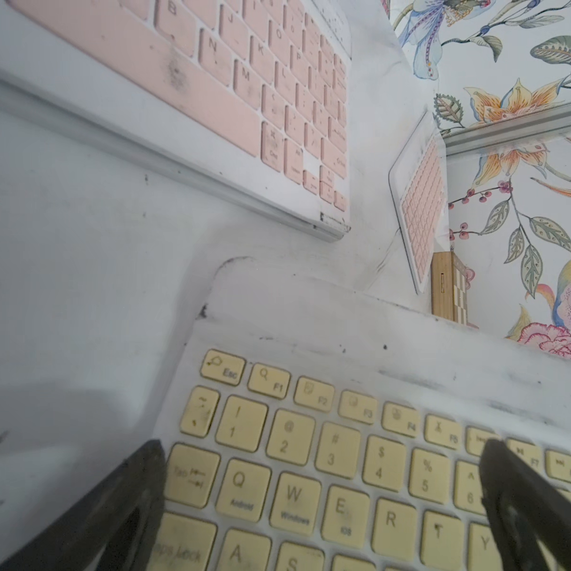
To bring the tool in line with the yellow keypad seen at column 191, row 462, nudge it left.
